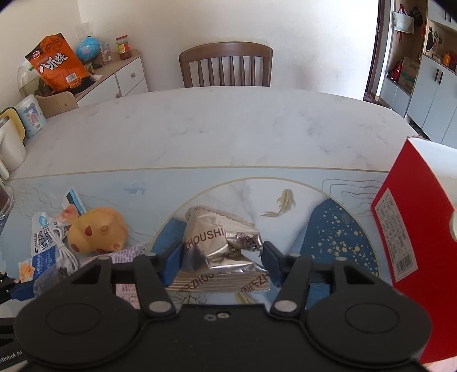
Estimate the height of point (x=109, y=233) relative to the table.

Its height is 1.5 inches.

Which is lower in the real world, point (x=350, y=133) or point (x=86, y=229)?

Point (x=350, y=133) is lower.

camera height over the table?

It's 7.6 inches up.

